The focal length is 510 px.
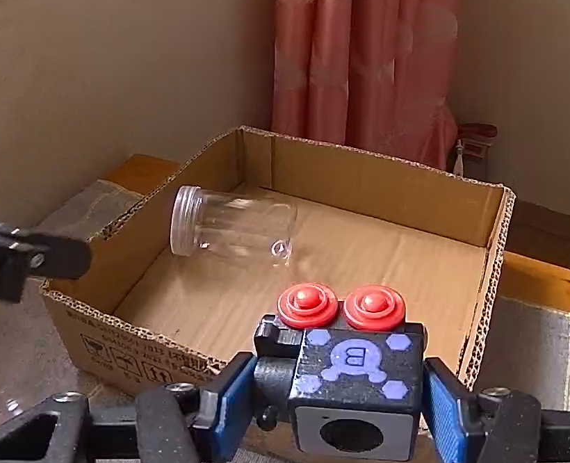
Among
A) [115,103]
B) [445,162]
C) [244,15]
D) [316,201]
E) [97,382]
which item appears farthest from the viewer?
[445,162]

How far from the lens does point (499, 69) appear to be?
1185mm

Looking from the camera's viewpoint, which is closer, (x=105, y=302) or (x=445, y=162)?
(x=105, y=302)

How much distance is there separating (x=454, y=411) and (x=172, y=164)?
0.496 m

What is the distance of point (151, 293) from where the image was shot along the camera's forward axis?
37.3cm

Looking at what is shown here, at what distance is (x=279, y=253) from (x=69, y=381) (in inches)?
7.44

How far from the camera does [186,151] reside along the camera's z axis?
686 millimetres

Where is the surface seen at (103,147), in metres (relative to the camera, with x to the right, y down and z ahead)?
(-0.202, -0.092, 0.543)

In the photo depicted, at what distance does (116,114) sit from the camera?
21.46 inches

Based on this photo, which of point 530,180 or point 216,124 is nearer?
point 216,124

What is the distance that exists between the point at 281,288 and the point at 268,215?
0.305ft

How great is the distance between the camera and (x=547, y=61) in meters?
1.109

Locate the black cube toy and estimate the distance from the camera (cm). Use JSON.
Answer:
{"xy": [357, 389], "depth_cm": 11.5}

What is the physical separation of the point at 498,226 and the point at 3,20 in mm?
448

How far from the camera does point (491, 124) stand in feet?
4.172

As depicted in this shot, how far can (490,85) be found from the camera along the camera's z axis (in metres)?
1.219

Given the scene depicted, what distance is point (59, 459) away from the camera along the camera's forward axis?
0.228 feet

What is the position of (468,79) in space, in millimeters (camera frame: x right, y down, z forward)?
(468, -397, 1242)
